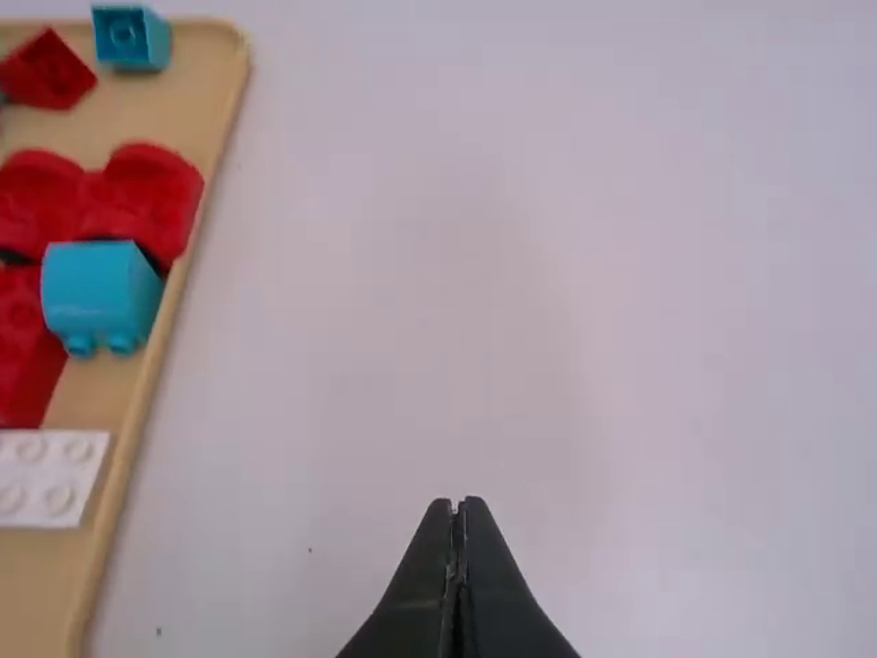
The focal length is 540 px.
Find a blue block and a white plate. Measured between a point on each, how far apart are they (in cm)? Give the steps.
Blue block: pixel (100, 294), depth ~ 20.0 cm
White plate: pixel (51, 477), depth ~ 18.1 cm
Difference across the image ~ 6.4 cm
Depth difference = 20.0 - 18.1 = 1.9 cm
Straight-line distance = sqrt(difference across the image**2 + depth difference**2) = sqrt(6.4**2 + 1.9**2) = 6.7 cm
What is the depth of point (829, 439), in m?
0.200
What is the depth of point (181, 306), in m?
0.230
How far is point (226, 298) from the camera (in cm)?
23.3
